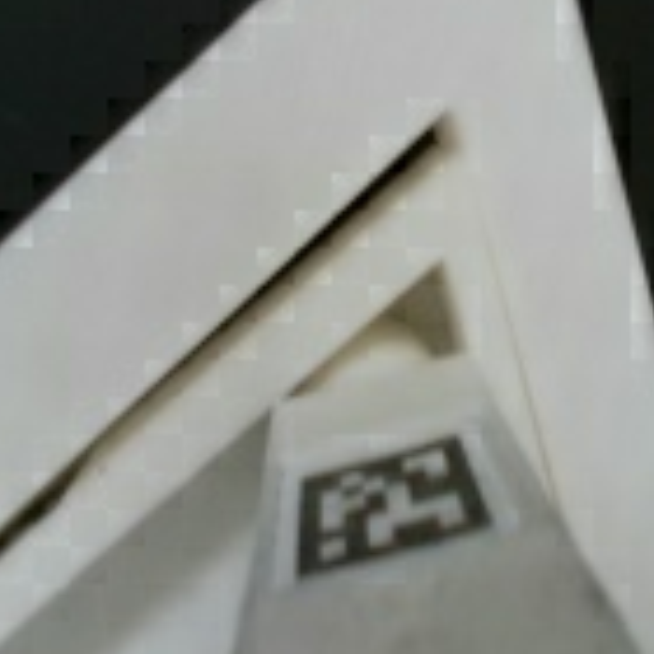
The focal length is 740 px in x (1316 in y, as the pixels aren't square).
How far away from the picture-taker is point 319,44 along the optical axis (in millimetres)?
108

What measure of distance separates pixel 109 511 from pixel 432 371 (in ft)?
0.167

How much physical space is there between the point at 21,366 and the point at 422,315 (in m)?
0.061

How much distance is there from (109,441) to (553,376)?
6.9 cm

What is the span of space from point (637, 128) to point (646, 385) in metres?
0.037

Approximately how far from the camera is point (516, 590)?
0.199 ft

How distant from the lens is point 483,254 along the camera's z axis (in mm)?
111

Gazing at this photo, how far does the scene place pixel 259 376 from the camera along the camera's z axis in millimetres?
113

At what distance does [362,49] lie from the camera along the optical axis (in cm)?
10.8

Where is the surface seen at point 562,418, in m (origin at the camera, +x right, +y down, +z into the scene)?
(0.037, 0.008, 0.113)

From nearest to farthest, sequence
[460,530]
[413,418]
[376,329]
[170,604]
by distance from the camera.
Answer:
[460,530] < [413,418] < [376,329] < [170,604]

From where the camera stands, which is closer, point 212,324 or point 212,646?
point 212,324

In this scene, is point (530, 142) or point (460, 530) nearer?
point (460, 530)

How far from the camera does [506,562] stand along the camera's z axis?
64 millimetres

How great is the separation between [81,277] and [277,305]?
1.13 inches

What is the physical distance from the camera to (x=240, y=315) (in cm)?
11.5

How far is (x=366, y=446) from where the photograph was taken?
3.58 inches

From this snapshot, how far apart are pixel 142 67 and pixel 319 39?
43 mm

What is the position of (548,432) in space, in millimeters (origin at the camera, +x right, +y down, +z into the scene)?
(35, 9, 113)

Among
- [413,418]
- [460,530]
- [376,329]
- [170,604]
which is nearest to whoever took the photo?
[460,530]

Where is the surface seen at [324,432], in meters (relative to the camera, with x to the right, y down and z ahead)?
(0.000, 0.008, 0.100)

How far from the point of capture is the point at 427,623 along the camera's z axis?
0.198 feet
